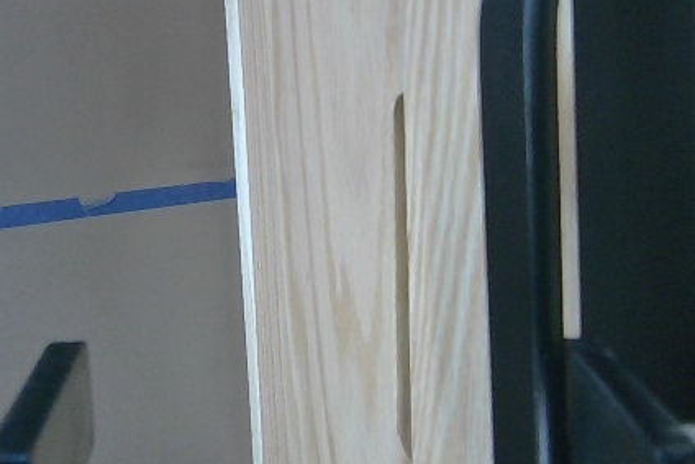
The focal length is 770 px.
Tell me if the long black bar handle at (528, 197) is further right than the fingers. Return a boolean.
True
